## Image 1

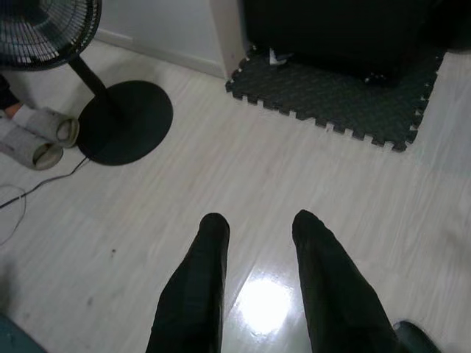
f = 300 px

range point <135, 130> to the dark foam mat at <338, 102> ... 61.5 cm.
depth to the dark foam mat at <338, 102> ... 86.2 cm.
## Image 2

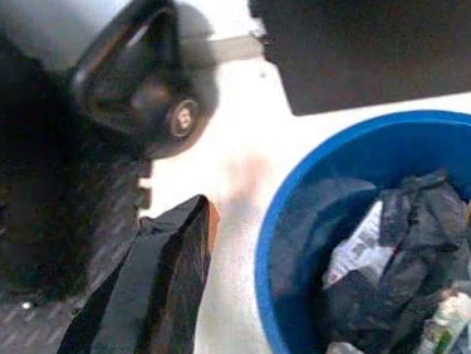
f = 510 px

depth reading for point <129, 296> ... 7.4 cm.
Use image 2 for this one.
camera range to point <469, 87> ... 74.2 cm.
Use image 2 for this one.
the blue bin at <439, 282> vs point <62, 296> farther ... Point <62, 296>.
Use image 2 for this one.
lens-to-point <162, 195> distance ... 82.0 cm.
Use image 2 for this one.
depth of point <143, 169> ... 84.6 cm.
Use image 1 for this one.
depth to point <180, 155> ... 89.0 cm.
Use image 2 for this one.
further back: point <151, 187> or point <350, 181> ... Point <151, 187>.
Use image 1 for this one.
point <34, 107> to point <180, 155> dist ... 61.5 cm.
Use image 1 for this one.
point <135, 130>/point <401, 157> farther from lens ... Point <135, 130>.
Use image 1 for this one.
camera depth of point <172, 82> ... 101.7 cm.
